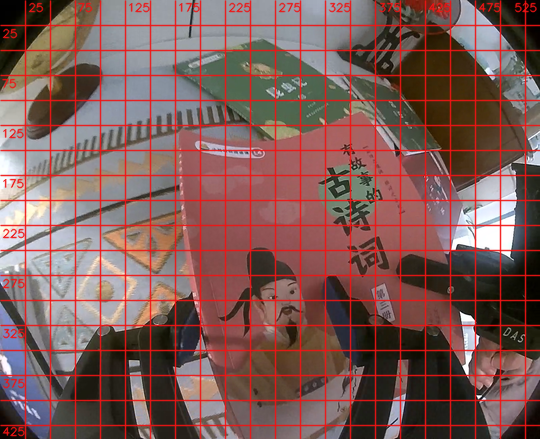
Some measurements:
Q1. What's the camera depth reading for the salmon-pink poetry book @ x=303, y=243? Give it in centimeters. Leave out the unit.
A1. 12.8

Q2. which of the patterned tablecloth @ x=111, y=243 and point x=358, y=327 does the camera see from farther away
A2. patterned tablecloth @ x=111, y=243

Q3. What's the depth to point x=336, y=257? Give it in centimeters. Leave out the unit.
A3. 12.8

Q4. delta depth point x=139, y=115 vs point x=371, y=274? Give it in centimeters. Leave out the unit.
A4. 4.0

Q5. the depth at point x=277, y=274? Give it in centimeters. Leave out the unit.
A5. 11.3

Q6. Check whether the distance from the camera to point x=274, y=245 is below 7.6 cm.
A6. No.

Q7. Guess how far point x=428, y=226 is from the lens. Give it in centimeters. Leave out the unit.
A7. 11.4

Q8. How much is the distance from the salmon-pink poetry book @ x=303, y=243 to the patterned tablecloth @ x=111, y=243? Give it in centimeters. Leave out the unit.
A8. 14.5

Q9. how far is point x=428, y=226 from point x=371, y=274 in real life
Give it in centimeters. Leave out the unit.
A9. 5.5

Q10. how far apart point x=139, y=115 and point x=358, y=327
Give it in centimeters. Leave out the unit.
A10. 24.5

